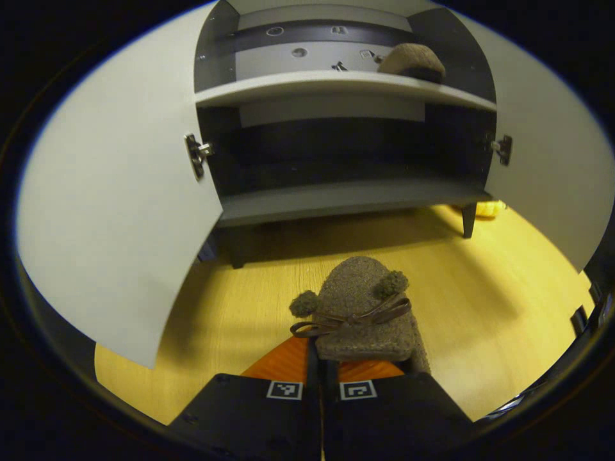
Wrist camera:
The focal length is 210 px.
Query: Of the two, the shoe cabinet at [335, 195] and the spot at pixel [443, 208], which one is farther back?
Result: From the camera's viewpoint, the farther of the shoe cabinet at [335, 195] and the spot at pixel [443, 208] is the spot at pixel [443, 208].
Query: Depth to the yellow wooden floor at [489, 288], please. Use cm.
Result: Measured from the camera, the yellow wooden floor at [489, 288] is 22.3 centimeters away.
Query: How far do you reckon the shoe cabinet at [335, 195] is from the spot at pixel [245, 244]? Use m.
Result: distance from the shoe cabinet at [335, 195] to the spot at pixel [245, 244] is roughly 0.226 meters
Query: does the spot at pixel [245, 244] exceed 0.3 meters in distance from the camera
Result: Yes
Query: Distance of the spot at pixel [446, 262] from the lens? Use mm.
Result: From the lens, the spot at pixel [446, 262] is about 294 millimeters away.
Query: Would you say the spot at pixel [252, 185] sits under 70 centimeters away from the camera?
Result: Yes
